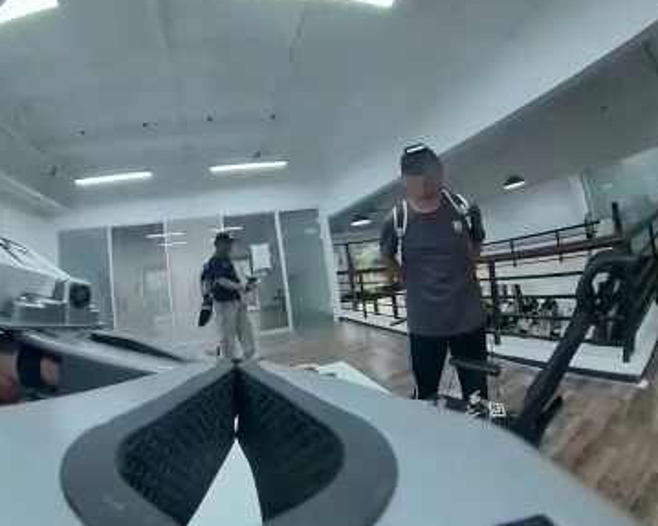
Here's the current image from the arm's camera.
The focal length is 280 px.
* **depth reading for pixel (305, 32):** 2.45 m.
* **pixel (175, 295) depth value:** 4.41 m.
* **range pixel (361, 11) to pixel (294, 349):** 4.38 m.
